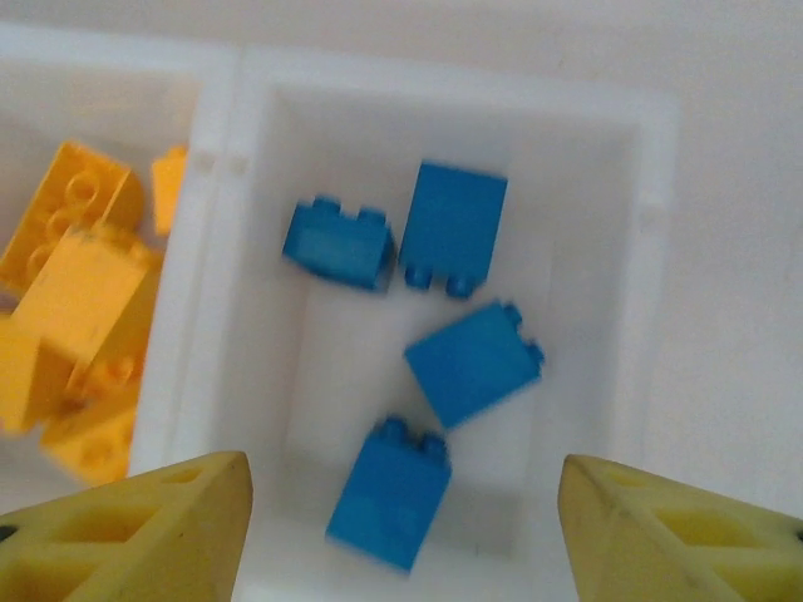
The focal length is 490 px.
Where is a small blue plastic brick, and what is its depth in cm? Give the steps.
Location: (394, 489)
Opposite edges: (352, 472), (437, 510)
Size in pixels = √((437 − 352)² + (510 − 472)²) = 93 px
Physical size ≈ 3.1 cm
Depth = focal length × physical size / size in pixels = 490 × 3.1 / 93 = 16.3 cm
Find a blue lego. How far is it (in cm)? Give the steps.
Location: (456, 212)
Opposite edges: (440, 279), (463, 170)
Size in pixels = √((463 − 440)² + (279 − 170)²) = 111 px
Physical size ≈ 3.9 cm
Depth = focal length × physical size / size in pixels = 490 × 3.9 / 111 = 17.2 cm
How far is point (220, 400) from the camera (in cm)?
13.1
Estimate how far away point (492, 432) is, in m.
0.197
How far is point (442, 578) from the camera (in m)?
0.179
